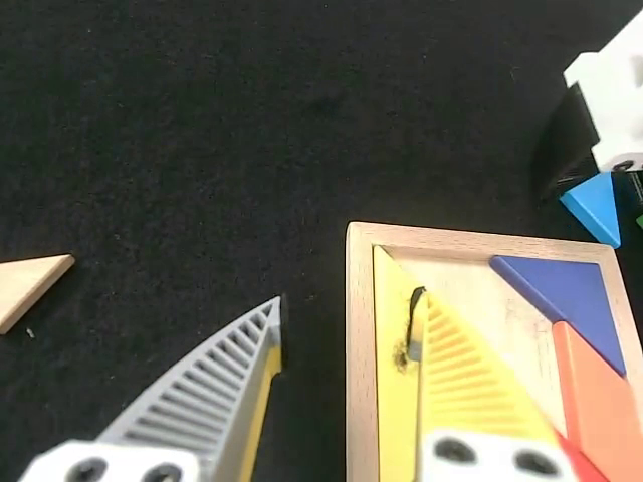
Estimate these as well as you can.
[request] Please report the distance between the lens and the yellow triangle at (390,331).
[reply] 18 cm or so.
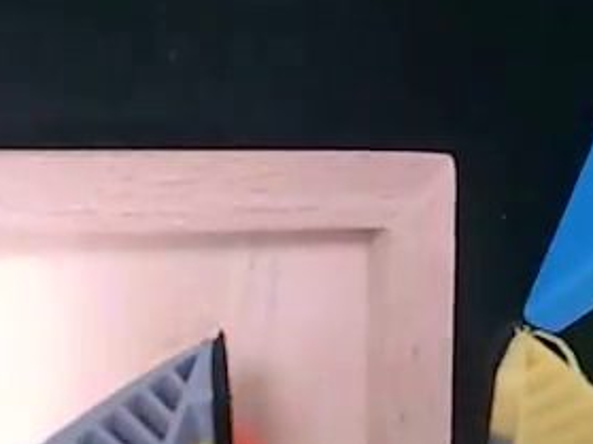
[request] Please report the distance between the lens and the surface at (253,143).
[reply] 13 cm or so.
